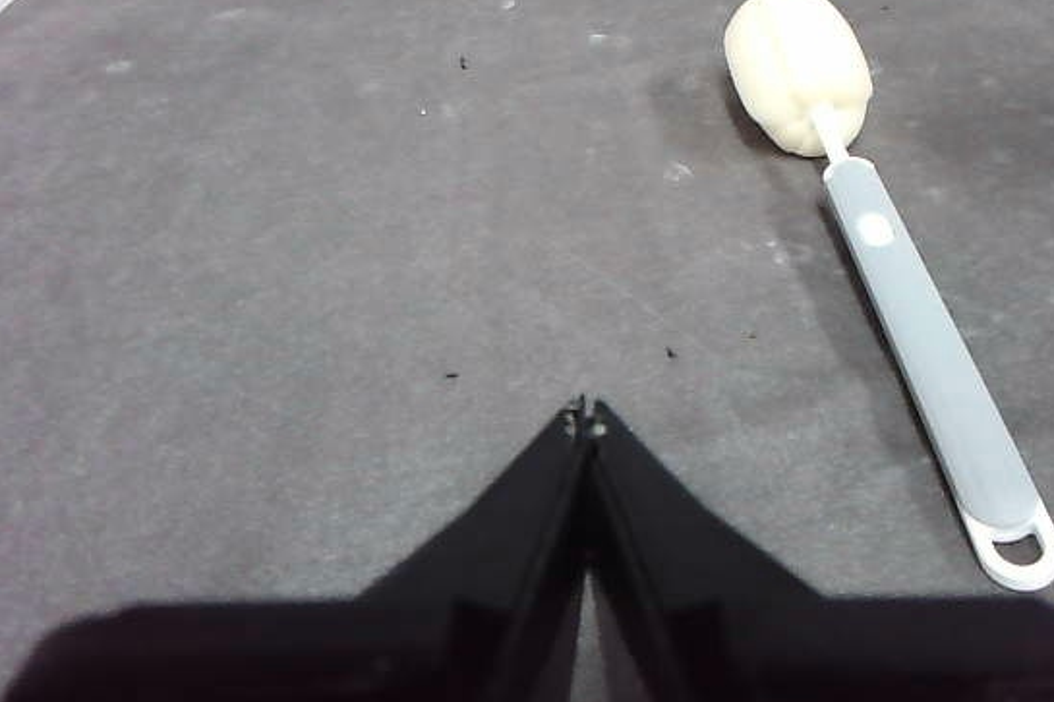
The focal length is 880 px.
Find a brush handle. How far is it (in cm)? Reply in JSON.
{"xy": [1002, 509], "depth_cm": 21.6}
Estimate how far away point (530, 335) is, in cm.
30.0
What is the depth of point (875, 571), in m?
0.218
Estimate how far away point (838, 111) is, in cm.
34.9
